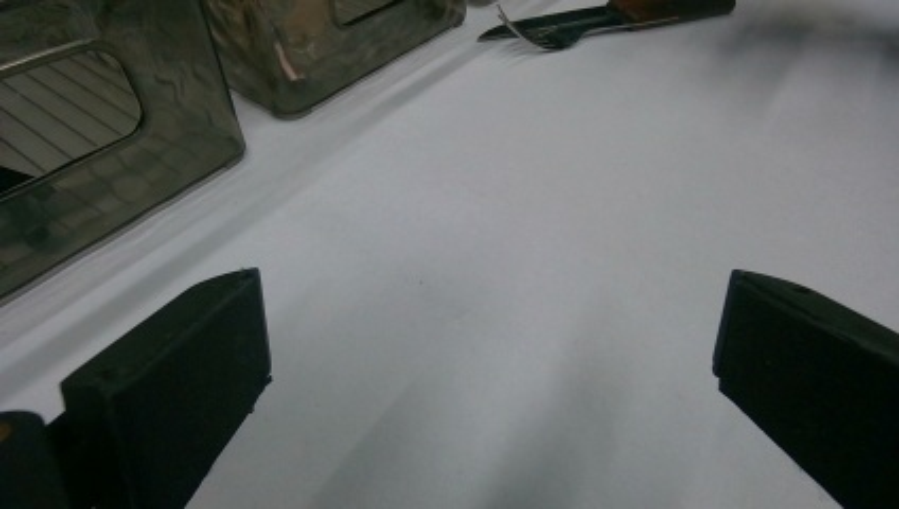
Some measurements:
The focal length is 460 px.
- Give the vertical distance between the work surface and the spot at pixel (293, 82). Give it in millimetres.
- It's 18mm up.
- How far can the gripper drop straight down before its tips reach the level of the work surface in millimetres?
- I'd estimate 39mm.
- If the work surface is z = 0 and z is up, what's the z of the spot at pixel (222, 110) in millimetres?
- It's 24mm up.
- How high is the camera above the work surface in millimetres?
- The camera is at 131mm.
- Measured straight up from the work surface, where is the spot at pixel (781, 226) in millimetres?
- Its height is 0mm.
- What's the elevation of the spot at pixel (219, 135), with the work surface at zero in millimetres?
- It's 15mm up.
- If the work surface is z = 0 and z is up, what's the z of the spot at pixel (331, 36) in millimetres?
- It's 30mm up.
